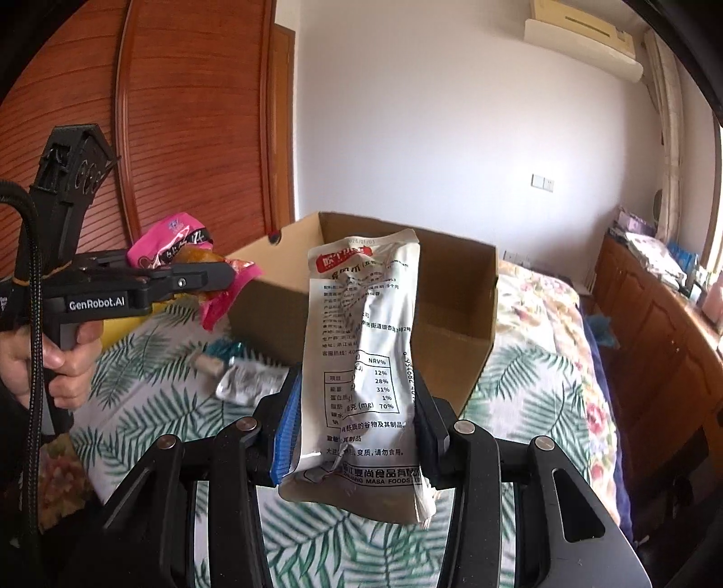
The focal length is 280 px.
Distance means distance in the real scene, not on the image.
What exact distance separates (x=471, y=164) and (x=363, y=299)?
1.913 m

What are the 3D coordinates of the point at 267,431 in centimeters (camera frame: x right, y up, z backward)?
(-2.6, -4.0, -7.5)

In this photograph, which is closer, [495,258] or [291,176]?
[495,258]

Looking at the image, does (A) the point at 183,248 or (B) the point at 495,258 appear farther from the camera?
(B) the point at 495,258

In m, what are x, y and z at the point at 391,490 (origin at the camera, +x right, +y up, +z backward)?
(0.012, -0.064, -0.077)

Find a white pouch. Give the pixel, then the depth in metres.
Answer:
[362,362], 0.104 metres

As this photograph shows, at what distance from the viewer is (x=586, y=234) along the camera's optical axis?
56.29 inches

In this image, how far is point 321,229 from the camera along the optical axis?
18.86 inches

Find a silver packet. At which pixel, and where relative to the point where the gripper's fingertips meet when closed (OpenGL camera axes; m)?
(244, 380), offset (-0.123, -0.054, -0.156)

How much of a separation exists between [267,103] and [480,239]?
162.7cm

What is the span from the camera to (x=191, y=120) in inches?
28.44

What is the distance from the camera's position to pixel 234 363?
1.002 feet

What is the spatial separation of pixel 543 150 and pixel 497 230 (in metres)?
0.693

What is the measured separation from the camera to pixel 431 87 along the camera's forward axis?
1.425 meters

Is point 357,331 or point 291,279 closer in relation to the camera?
point 357,331

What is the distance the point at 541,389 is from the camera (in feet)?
0.947

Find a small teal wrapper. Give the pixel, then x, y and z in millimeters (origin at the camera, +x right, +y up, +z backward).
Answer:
(222, 348), at (-176, -66, -339)

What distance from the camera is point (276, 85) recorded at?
1.579 metres

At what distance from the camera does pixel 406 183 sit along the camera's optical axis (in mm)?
1872

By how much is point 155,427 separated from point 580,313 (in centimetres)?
135.0

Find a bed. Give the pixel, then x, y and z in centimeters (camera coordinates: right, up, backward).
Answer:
(533,376), at (24.3, -10.3, -31.0)
